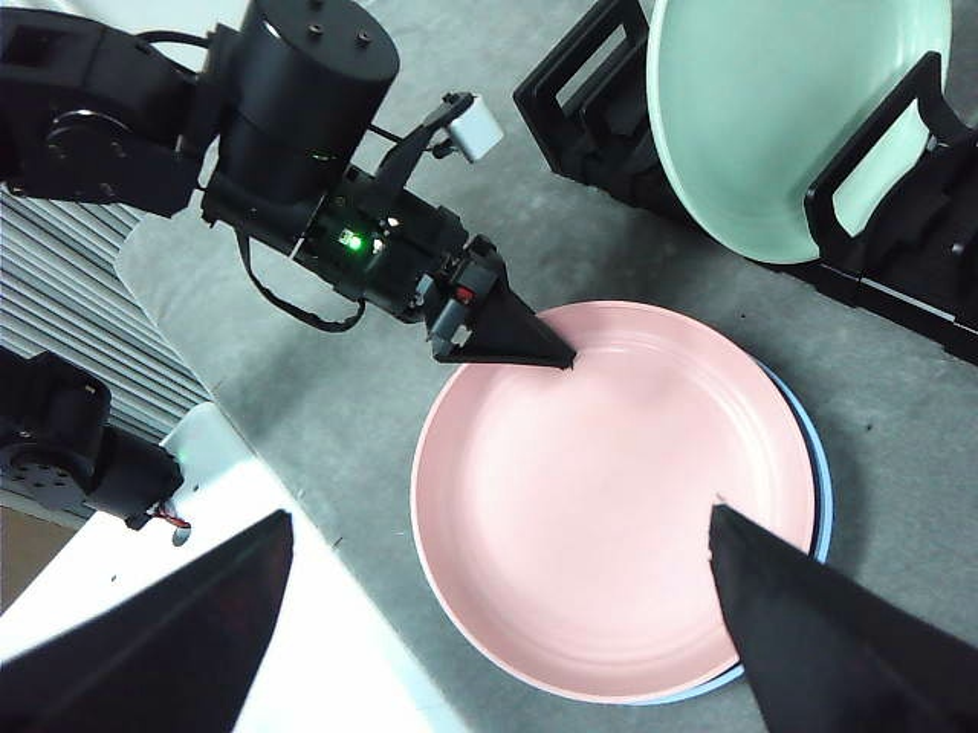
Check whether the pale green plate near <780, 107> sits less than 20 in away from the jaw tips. yes
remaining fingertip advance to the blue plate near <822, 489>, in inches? Still 7.2 in.
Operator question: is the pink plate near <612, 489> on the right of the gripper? yes
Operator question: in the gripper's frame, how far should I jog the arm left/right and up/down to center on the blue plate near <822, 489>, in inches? Aligning the claw with the blue plate near <822, 489> in the gripper's own frame takes 6.0 in right and 4.1 in down.
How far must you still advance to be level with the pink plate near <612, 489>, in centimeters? Close to 23.2 cm.
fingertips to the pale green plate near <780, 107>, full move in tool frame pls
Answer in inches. Go 5.9 in right, 2.6 in up and 11.6 in forward.
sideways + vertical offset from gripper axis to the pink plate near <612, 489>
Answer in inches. The sideways and vertical offset from the gripper's axis to the pink plate near <612, 489> is 2.4 in right and 5.3 in down.
